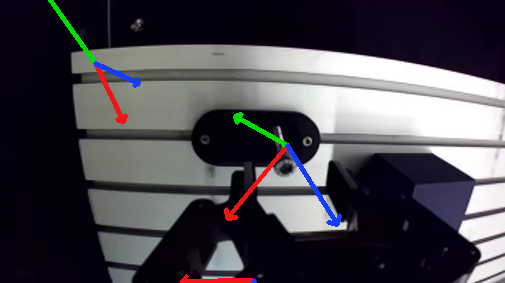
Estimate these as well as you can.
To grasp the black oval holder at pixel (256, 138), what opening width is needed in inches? 1.7 inches
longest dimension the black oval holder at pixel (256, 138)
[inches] 4.1 inches
